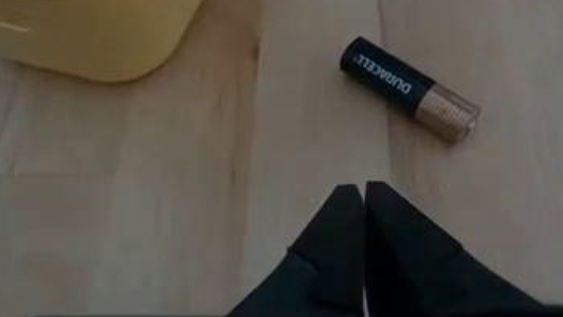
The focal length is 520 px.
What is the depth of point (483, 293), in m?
0.06
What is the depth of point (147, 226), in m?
0.17
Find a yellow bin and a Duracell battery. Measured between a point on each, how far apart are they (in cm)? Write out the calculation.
Yellow bin: at (95, 26), depth ≈ 16.0 cm
Duracell battery: at (447, 114), depth ≈ 16.6 cm
Difference across the image ≈ 11.4 cm
Depth difference = 16.6 − 16.0 = 0.6 cm
Straight-line distance = √(difference across the image² + depth difference²) = √(11.4² + 0.6²) = 11.4 cm
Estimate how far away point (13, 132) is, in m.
0.19
